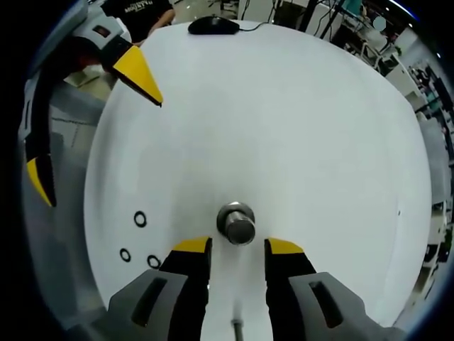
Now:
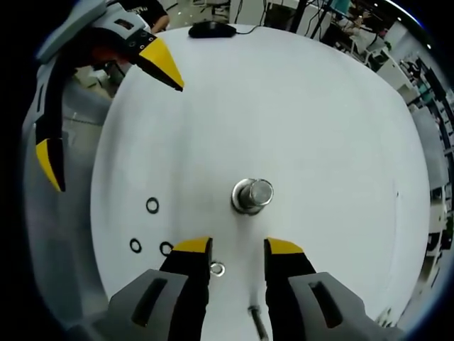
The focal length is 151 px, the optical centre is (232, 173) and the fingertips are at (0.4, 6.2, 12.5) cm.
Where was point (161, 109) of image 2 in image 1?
[153, 114]
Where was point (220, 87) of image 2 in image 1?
[217, 90]
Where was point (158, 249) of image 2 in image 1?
[146, 261]
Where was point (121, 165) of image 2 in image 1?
[113, 169]
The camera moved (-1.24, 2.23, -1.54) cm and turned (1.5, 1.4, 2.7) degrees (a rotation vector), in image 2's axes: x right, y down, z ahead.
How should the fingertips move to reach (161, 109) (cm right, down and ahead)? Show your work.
In image 1: (153, 114)
Lens distortion: too large to triangulate
Depth by eye ≈ 18.3 cm
Right of the camera ≈ -10.1 cm
Down from the camera ≈ -9.2 cm
Offset = (right, down, depth) − fingertips = (-10.1, -9.2, 18.3) − (0.4, 6.2, 12.5) = (-10.5, -15.4, 5.8) cm
Would closing now pinch that exact spot? no
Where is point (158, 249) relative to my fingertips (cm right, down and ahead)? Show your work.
In image 1: (146, 261)
Lens distortion: too large to triangulate
Depth by eye ≈ 14.3 cm
Right of the camera ≈ -8.5 cm
Down from the camera ≈ 8.7 cm
Offset = (right, down, depth) − fingertips = (-8.5, 8.7, 14.3) − (0.4, 6.2, 12.5) = (-8.9, 2.5, 1.8) cm
Would closing now pinch that exact spot? no
